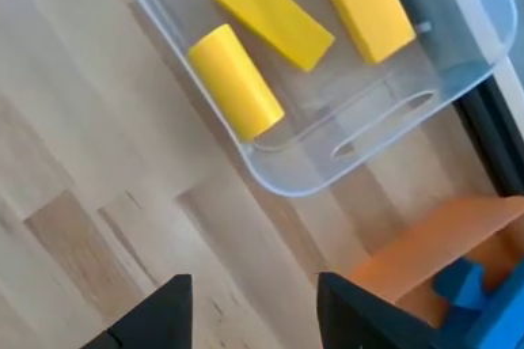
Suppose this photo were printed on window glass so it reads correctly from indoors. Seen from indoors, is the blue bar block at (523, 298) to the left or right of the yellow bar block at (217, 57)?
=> right
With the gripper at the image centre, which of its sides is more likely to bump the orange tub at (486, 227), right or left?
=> right
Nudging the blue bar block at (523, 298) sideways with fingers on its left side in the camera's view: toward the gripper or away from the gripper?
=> away from the gripper
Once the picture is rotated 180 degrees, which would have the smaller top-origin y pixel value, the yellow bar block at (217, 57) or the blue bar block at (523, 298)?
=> the blue bar block
